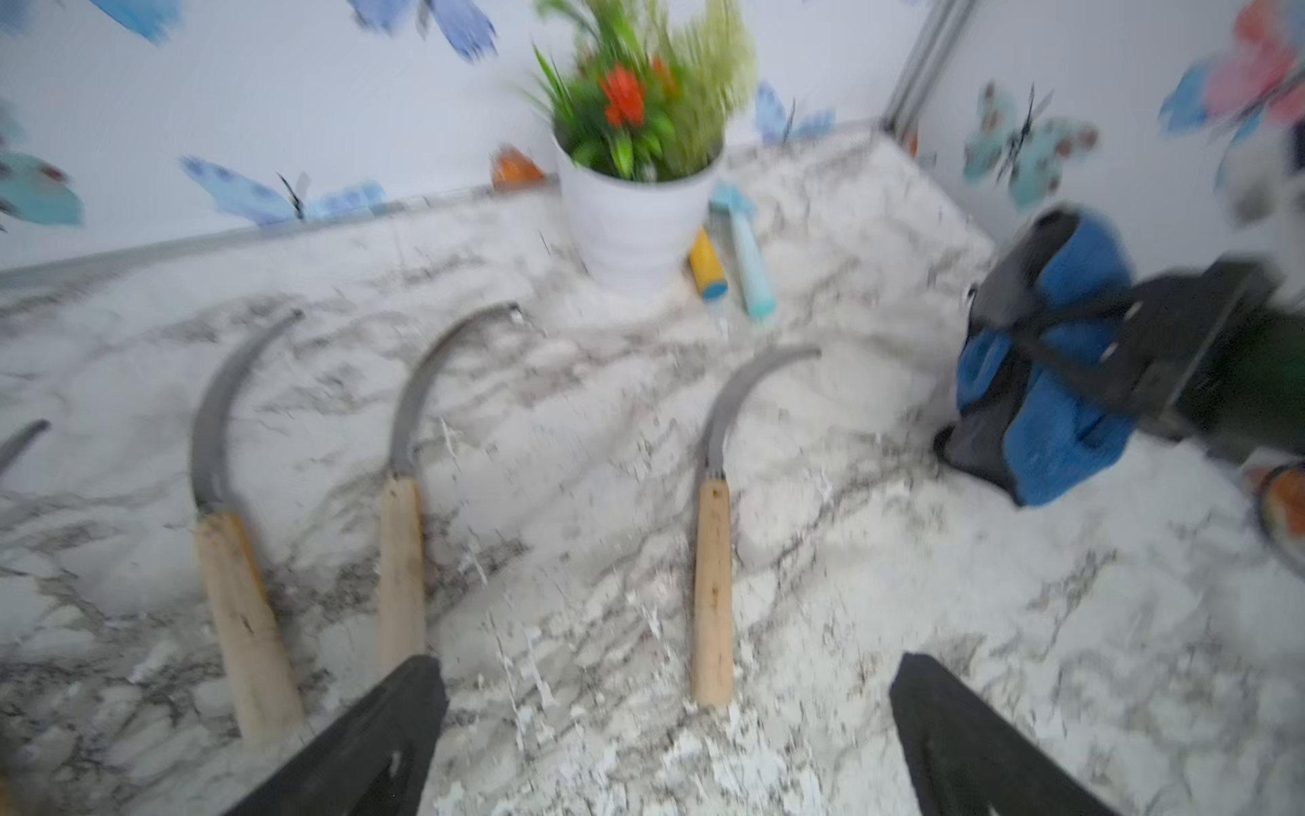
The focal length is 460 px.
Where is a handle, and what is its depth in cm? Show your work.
Position in the image: (269, 709)
Edges: (219, 513), (275, 737)
Size in the image = √((275 − 219)² + (737 − 513)²) = 231 px
Actual size ≈ 12.4 cm
Depth = focal length × actual size ÷ size in the image = 460 × 12.4 ÷ 231 = 24.7 cm
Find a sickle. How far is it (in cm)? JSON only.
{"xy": [714, 585], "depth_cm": 28.3}
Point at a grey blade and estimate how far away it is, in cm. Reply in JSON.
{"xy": [215, 406], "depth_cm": 32.0}
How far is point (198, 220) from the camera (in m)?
0.404
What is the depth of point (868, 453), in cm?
36.3
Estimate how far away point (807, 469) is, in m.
0.350
